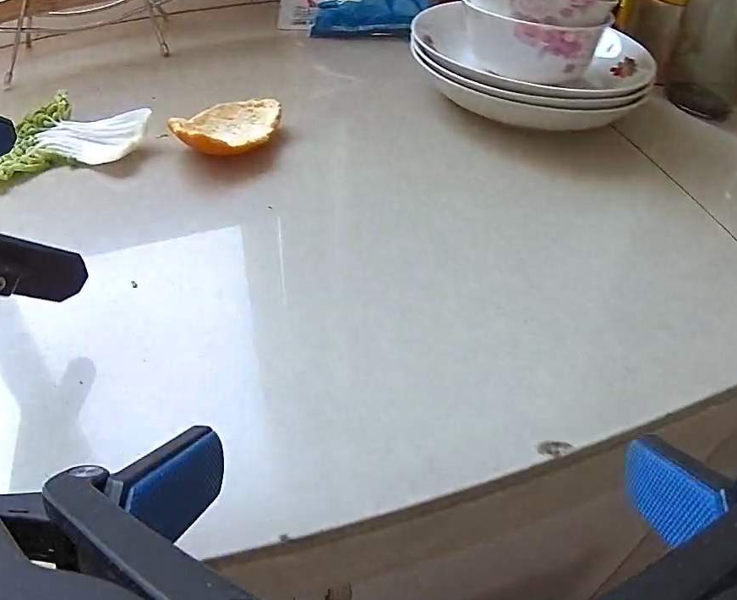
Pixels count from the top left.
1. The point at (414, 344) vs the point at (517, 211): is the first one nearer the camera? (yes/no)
yes
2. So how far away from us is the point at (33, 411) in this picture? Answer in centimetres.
Depth: 23.2 cm.
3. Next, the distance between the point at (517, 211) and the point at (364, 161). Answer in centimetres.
Approximately 9.7 cm.
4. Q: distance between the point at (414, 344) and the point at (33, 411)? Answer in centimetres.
16.5 cm
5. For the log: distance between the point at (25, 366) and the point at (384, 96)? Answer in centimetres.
It's about 30.6 cm.
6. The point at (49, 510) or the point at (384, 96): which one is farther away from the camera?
The point at (384, 96) is deeper.
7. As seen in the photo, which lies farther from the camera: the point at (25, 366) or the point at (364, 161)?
the point at (364, 161)
